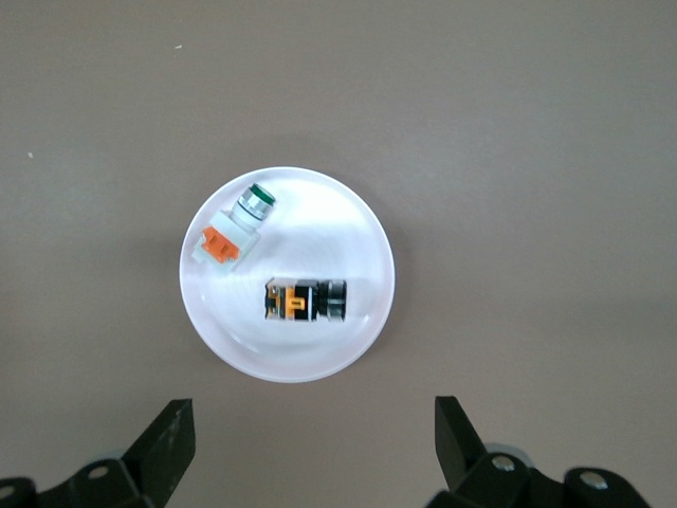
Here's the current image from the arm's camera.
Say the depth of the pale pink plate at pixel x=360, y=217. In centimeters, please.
34.5 cm
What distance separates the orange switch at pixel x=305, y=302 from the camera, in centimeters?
33.0 cm
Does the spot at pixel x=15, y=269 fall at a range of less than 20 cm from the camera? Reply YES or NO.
NO
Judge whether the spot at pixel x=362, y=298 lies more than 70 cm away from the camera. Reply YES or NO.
NO
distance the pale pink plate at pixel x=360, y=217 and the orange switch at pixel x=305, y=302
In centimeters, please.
8.4 cm
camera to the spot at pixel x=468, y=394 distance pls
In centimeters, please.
36.7 cm
